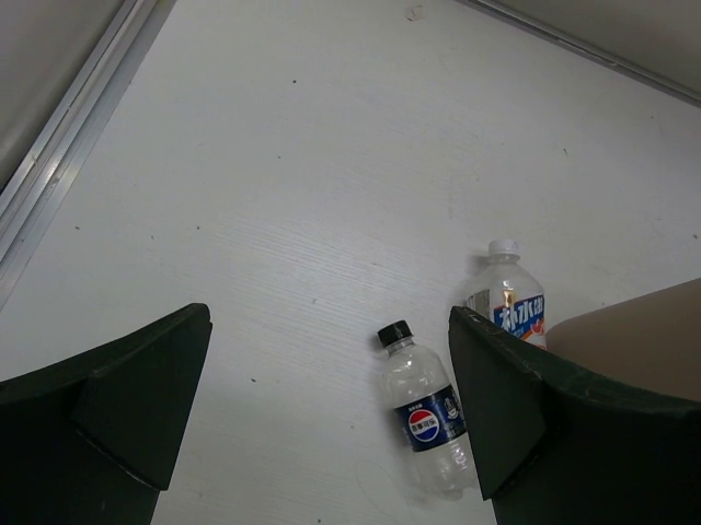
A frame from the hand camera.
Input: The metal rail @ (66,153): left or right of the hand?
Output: Left, no doubt.
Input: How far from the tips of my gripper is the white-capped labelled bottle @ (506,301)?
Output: About 29.8 centimeters straight-line.
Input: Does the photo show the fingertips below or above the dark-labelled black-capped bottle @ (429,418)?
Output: The fingertips appear above the dark-labelled black-capped bottle @ (429,418) in the photo.
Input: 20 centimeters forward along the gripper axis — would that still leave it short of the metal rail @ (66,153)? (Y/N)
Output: Y
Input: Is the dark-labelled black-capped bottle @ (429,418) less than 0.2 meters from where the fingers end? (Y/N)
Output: N
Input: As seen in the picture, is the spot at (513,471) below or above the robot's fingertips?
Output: The spot at (513,471) appears below the robot's fingertips in the picture.
